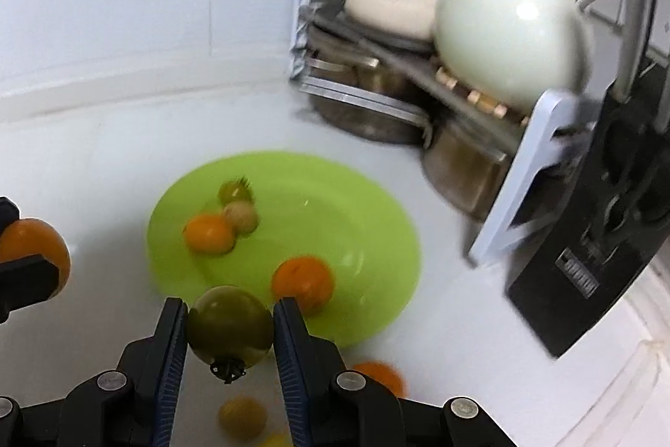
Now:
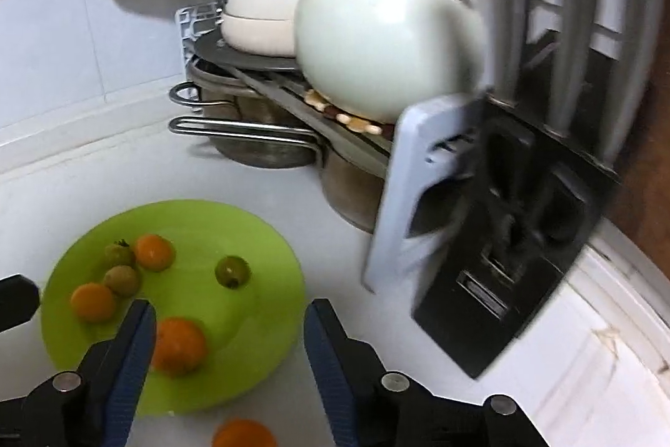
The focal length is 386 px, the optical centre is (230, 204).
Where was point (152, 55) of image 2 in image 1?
[265, 17]
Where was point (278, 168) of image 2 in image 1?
[380, 143]
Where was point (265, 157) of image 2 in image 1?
[369, 130]
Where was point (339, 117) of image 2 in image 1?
[469, 95]
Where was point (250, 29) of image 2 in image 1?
[378, 6]
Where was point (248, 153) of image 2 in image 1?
[354, 124]
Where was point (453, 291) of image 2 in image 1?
[551, 269]
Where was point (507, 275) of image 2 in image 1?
[602, 255]
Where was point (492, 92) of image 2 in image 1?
[613, 90]
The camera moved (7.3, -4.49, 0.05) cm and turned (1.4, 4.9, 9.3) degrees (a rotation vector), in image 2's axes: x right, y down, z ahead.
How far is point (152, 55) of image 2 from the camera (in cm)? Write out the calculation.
Same point in image 1: (265, 17)
Lens distortion: too large to triangulate
Estimated depth ≈ 52.3 cm
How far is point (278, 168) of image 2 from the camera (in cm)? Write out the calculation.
Same point in image 1: (380, 143)
Lens distortion: too large to triangulate
Estimated depth ≈ 46.0 cm
